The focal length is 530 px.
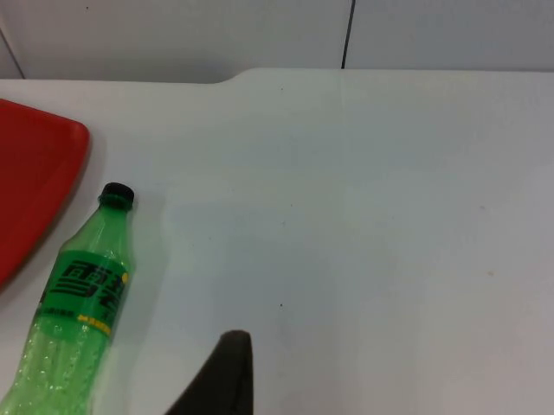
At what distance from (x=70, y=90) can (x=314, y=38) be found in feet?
0.957

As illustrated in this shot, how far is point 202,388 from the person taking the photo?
89 millimetres

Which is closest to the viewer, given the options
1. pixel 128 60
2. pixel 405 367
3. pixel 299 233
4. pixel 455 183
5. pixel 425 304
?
pixel 405 367

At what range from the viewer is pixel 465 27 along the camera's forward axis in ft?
1.958

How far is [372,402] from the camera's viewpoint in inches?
17.33

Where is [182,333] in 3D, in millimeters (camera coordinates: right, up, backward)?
(-83, -99, -469)

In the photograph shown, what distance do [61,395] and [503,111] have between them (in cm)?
54.2

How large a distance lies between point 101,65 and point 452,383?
0.529 metres

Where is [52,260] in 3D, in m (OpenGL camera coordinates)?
(-0.213, -0.037, -0.507)

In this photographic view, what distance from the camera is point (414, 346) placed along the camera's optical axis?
467 mm

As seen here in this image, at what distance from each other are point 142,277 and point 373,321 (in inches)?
8.58

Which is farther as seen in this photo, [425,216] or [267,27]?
[267,27]

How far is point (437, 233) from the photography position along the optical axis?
1.734 ft

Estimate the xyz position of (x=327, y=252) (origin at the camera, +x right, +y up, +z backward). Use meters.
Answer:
(0.051, -0.029, -0.515)

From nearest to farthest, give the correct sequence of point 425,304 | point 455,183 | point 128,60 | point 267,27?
1. point 425,304
2. point 455,183
3. point 267,27
4. point 128,60

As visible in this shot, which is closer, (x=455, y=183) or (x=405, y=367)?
(x=405, y=367)

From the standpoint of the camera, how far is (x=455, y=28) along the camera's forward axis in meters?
0.598

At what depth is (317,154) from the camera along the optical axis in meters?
0.580

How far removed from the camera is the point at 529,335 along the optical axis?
47.4 centimetres

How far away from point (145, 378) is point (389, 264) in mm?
246

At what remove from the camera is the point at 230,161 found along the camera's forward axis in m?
0.574

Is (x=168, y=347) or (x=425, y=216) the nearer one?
(x=168, y=347)

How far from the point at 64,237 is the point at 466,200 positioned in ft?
1.335
